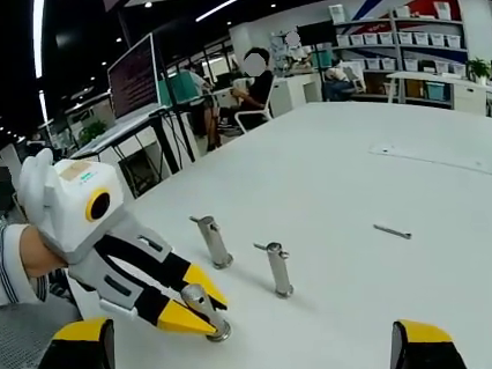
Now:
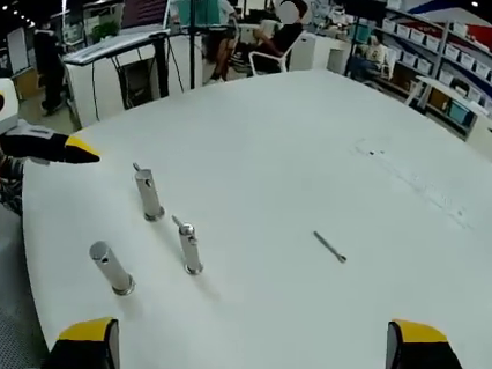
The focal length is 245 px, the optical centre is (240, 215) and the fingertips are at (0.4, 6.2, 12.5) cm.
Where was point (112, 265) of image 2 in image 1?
[208, 306]
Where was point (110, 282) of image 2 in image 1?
[205, 331]
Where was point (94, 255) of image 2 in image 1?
[188, 298]
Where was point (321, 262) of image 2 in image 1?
[392, 246]
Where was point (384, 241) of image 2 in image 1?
[431, 210]
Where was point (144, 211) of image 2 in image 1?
[213, 260]
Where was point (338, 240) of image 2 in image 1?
[396, 222]
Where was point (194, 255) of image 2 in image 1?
[283, 277]
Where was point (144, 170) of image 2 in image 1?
[205, 218]
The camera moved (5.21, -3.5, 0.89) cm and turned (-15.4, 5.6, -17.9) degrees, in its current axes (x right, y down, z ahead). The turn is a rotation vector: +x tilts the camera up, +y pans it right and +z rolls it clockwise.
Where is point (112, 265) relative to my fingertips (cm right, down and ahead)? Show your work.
Same point in image 1: (208, 306)
Lens distortion: too large to triangulate
Estimated depth ≈ 18.5 cm
Right of the camera ≈ -10.9 cm
Down from the camera ≈ 4.3 cm
From the fingertips = (right, down, depth) - fingertips = (-10.9, 4.3, 18.5) - (0.4, 6.2, 12.5) = (-11.3, -1.9, 6.0) cm
Between the fingers? no
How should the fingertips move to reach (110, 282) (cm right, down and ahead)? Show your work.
Same point in image 1: (205, 331)
Lens distortion: too large to triangulate
Estimated depth ≈ 20.2 cm
Right of the camera ≈ -12.4 cm
Down from the camera ≈ 6.4 cm
From the fingertips = (right, down, depth) - fingertips = (-12.4, 6.4, 20.2) - (0.4, 6.2, 12.5) = (-12.8, 0.2, 7.7) cm
Between the fingers? no
